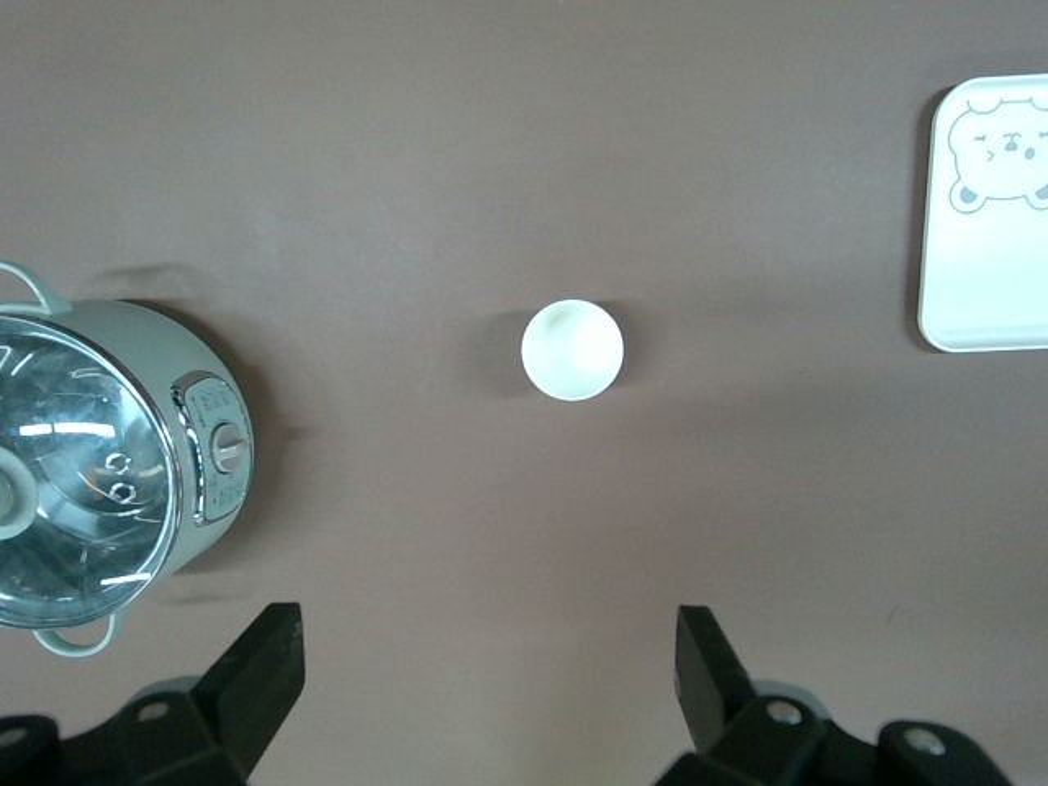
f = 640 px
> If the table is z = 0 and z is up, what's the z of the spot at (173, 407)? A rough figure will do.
About 11 centimeters
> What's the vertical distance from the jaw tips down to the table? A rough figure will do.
About 42 centimeters
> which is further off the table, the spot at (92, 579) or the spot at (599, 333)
The spot at (92, 579)
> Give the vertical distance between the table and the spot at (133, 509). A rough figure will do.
About 9 centimeters
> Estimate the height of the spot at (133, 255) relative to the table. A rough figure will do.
About 0 centimeters
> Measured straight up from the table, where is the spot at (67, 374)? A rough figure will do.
About 7 centimeters
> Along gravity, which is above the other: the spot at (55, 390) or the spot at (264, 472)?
The spot at (55, 390)
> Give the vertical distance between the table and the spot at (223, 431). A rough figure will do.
About 8 centimeters
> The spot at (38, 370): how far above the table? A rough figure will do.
About 7 centimeters
